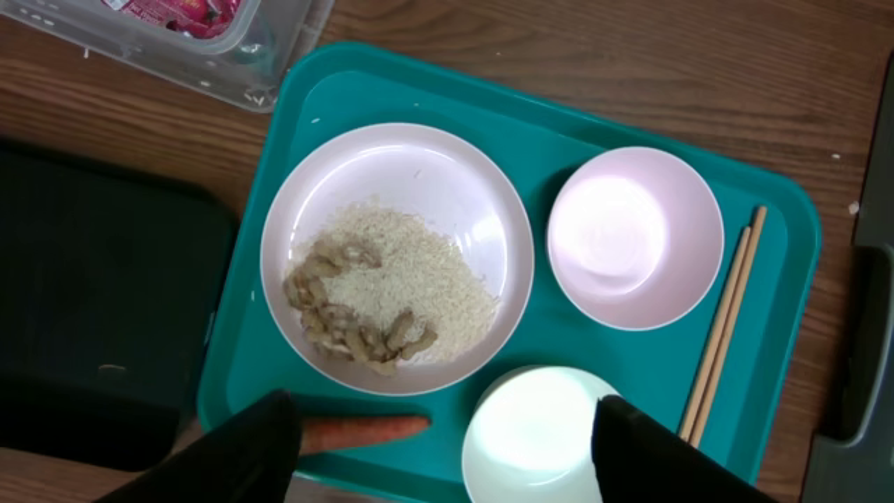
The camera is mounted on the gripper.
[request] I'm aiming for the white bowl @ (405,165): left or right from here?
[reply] Left.
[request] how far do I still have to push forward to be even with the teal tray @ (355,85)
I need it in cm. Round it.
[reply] Roughly 27 cm.
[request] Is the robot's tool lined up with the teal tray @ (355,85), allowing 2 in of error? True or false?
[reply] False.
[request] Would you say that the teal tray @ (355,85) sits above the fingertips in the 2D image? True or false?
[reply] True.
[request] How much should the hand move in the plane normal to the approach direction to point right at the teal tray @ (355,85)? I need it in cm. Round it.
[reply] Left by 7 cm, up by 4 cm.
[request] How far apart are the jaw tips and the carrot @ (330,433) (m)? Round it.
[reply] Roughly 0.24 m.
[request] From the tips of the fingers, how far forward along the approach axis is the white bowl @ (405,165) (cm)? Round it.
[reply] Roughly 25 cm.
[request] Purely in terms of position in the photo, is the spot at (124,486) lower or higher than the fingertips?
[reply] Lower.
